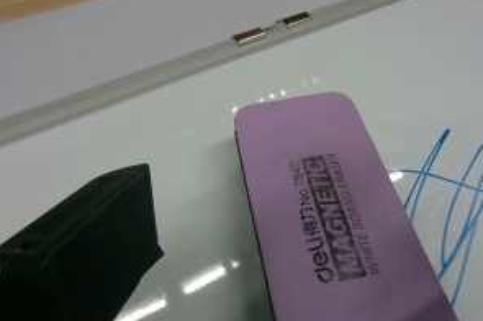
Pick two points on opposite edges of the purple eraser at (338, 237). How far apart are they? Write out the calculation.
Real span ≈ 4.9 cm
Opposite edges: (262, 254), (408, 222)
Apparent span = sqrt((408 - 262)^2 + (254 - 222)^2) = 149 px
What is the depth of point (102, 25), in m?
0.237
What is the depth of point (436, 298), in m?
0.104
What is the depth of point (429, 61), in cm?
21.0
